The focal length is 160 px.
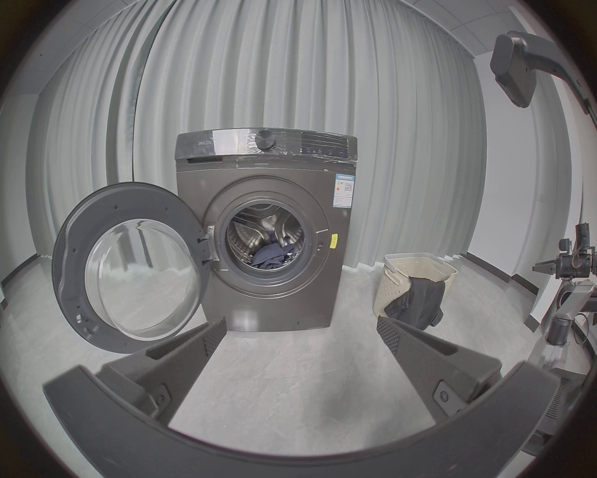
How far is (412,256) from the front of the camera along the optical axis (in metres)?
0.81

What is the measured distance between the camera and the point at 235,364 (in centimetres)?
53.2

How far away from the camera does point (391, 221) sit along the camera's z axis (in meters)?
1.25

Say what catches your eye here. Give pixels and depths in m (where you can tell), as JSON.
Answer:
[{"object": "washer", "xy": [268, 231], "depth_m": 0.821}, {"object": "tripod stand", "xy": [566, 292]}]

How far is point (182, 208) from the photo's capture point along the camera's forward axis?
14.95 inches

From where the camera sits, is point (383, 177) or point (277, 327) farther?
point (383, 177)

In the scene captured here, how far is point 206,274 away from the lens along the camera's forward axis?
1.605ft

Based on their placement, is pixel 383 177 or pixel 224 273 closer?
pixel 224 273

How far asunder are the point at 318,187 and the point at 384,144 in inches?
36.77

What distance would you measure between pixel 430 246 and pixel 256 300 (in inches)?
70.72

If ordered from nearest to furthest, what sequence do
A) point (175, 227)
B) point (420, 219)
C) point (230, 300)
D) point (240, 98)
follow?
point (175, 227) → point (230, 300) → point (240, 98) → point (420, 219)

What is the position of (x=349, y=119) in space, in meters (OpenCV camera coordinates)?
(0.337, -0.790, 0.893)

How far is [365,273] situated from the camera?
49.88 inches

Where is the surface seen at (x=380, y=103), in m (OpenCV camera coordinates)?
(0.599, -0.986, 0.871)

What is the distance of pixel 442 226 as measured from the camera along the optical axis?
1.33 meters

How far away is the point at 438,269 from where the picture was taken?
735 mm

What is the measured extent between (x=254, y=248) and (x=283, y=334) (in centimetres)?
46.6

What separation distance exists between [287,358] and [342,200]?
0.67 m
